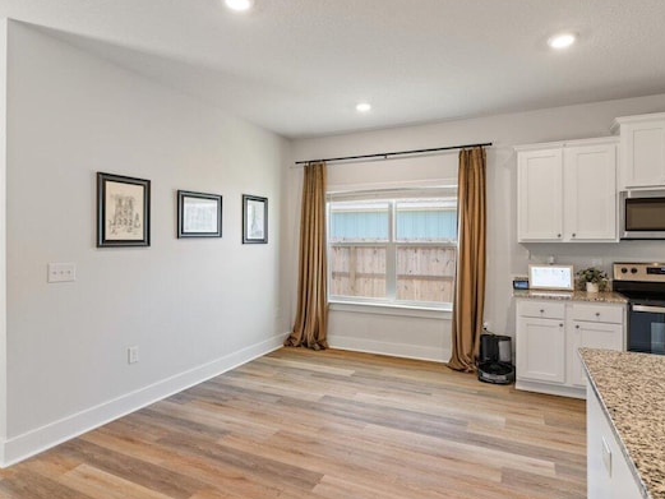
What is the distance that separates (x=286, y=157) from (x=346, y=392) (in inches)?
123

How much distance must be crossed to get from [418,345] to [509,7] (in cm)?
350

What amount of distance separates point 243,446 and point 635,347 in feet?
10.2

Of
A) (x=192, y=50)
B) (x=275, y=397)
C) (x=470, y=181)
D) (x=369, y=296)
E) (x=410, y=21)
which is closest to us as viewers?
(x=410, y=21)

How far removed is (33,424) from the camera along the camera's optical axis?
271cm

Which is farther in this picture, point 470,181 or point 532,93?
point 470,181

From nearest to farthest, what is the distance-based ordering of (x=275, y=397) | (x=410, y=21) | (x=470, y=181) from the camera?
(x=410, y=21)
(x=275, y=397)
(x=470, y=181)

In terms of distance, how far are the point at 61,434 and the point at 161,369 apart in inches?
35.2

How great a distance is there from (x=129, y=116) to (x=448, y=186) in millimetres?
3222

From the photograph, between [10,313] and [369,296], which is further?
[369,296]

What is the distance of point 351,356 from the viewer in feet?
16.0

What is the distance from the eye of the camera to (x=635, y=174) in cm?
342

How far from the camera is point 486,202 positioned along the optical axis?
437 centimetres

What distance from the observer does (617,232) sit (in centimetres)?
357

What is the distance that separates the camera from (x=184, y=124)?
12.5 ft

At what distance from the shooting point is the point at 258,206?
490 cm

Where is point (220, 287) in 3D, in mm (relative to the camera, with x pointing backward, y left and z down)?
(-4314, 1169, 399)

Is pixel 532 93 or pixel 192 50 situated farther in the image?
pixel 532 93

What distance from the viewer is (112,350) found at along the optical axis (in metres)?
3.24

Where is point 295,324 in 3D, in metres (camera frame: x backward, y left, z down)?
(-5.34, 0.48, 0.98)

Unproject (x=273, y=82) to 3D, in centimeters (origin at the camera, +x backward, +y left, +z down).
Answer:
(-351, 50, -143)

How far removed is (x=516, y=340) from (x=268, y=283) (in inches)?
114

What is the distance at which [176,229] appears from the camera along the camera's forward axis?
3.76 metres
